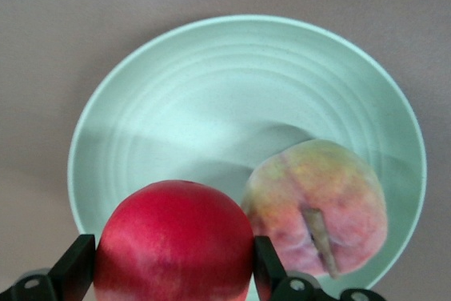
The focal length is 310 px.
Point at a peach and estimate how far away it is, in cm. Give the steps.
Pixel: (313, 198)
Endpoints: (290, 148), (346, 272)
Size in pixels = √((346 − 290)² + (272 − 148)²) = 136 px
Real size ≈ 7.6 cm
Distance from the camera = focal length × real size ÷ size in pixels = 310 × 7.6 ÷ 136 = 17.3 cm
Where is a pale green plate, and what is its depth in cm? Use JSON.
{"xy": [222, 92], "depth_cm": 20.0}
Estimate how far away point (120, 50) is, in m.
0.20
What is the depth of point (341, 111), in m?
0.20
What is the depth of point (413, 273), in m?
0.24
